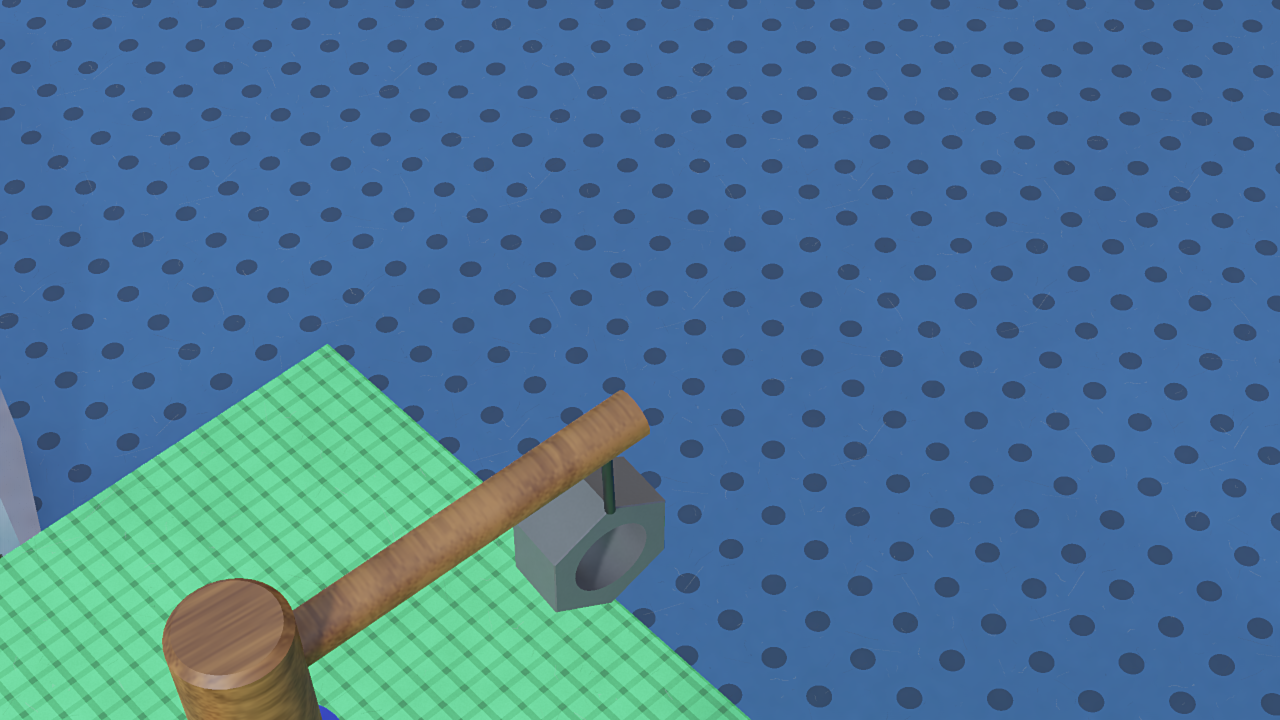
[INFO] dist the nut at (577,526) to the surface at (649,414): 152.3 cm
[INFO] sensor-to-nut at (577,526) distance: 48.1 cm
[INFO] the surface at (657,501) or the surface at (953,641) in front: the surface at (657,501)
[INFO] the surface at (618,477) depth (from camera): 49.2 cm
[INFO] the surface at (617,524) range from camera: 48.5 cm
